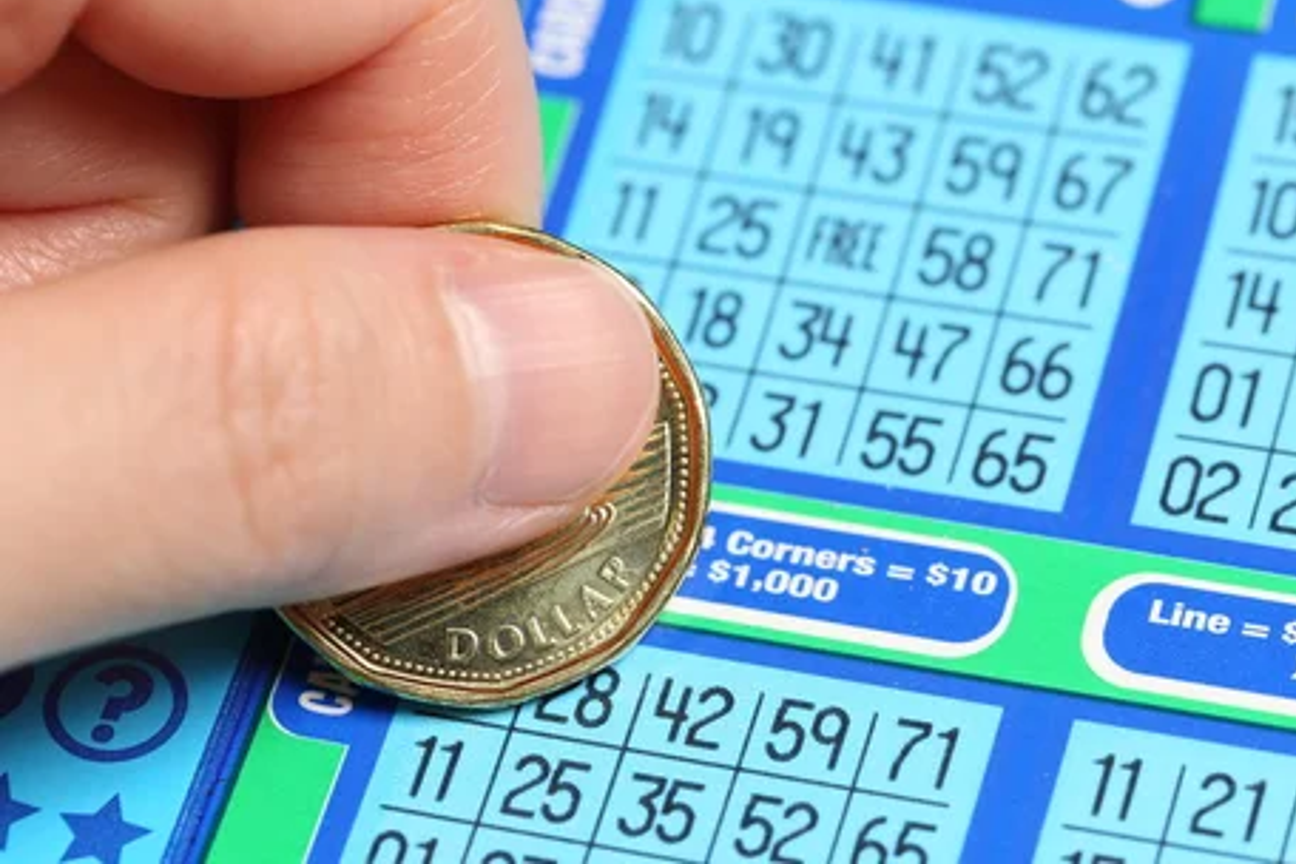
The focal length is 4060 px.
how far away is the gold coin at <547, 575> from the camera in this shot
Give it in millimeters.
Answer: 227 mm
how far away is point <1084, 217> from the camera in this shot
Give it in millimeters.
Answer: 243 mm
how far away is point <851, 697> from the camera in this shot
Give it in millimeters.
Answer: 227 mm
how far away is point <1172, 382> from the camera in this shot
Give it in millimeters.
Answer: 236 mm
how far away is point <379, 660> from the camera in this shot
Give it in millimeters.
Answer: 227 mm
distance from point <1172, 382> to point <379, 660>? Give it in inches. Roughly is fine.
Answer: 2 in
